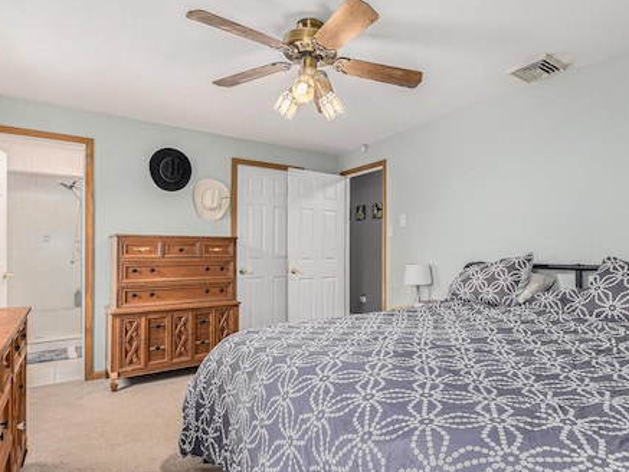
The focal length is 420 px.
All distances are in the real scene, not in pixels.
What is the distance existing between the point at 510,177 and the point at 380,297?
97.2 inches

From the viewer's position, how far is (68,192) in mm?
6324

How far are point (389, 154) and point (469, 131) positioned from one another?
109 cm

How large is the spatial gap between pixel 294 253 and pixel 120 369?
2.05 metres

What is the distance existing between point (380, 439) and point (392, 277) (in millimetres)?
3409

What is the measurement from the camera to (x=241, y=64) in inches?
116

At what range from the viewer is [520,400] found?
104 centimetres

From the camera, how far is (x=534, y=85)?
9.78ft

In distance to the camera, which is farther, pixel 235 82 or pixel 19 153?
pixel 19 153

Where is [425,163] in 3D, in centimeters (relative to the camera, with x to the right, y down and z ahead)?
(110, -71, 400)

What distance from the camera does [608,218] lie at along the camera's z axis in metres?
2.49

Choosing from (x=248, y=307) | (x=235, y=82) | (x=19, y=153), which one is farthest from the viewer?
(x=19, y=153)

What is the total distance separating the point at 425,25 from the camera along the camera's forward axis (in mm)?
2290

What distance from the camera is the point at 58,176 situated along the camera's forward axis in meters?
6.13

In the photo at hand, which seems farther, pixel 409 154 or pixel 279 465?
pixel 409 154

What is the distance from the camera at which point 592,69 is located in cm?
263

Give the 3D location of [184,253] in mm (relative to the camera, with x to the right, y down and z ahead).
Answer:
(-1145, 174, 3983)

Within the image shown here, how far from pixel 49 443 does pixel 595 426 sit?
291 cm

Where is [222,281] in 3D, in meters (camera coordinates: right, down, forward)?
(-0.85, 0.44, 4.11)

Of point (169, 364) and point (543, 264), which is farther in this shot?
point (169, 364)

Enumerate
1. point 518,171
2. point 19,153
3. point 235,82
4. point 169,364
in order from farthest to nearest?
point 19,153 > point 169,364 > point 518,171 > point 235,82

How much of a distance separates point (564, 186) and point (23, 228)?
6403mm

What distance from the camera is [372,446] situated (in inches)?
40.0
